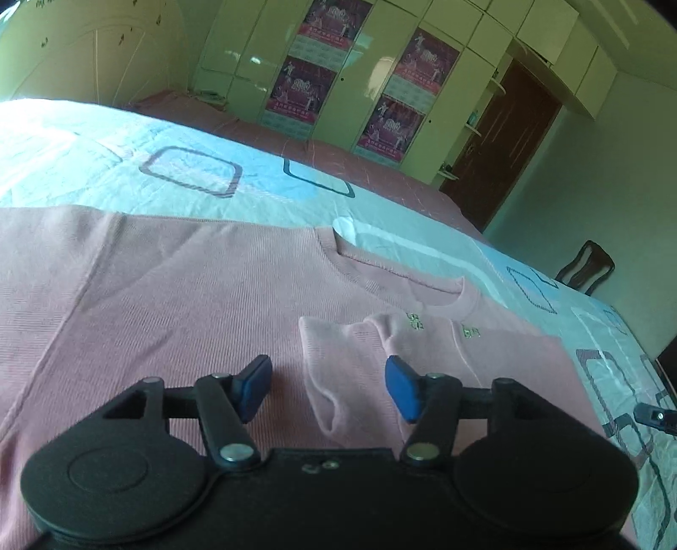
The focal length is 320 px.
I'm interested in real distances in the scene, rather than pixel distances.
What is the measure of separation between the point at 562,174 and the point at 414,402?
11.224ft

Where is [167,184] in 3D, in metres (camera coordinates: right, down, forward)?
(-0.150, -0.094, 0.248)

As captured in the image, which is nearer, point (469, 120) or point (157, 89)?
point (157, 89)

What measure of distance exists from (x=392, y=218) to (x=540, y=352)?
26.1 cm

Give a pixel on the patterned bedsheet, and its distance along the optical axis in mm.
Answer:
(177, 140), 332 mm

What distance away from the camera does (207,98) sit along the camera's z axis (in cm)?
171.2

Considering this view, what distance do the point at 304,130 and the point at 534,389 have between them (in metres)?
2.269

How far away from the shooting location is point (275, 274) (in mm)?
217

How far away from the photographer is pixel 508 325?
0.326 metres

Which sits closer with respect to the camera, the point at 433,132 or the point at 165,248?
the point at 165,248

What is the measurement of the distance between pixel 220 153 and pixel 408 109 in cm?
216.5

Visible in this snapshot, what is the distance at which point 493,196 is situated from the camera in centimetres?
303.7

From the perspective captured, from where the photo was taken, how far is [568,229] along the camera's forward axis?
226.4 centimetres

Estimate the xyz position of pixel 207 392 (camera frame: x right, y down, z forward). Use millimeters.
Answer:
(-38, 32, 87)

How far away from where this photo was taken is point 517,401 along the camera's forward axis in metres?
0.081

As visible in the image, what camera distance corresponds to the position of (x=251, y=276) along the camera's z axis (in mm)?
205

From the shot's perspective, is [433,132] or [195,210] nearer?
[195,210]

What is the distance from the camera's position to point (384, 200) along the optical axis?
0.469 metres

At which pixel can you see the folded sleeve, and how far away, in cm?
(338, 372), 17.0 cm
